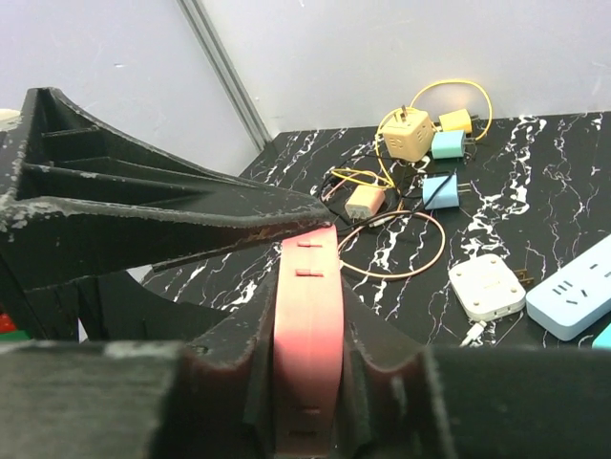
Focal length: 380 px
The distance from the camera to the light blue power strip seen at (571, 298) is 31.1 cm.
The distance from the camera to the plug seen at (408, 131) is 54.9 cm.
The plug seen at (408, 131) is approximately 7.4 cm in width.
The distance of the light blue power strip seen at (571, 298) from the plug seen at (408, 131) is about 32.2 cm.
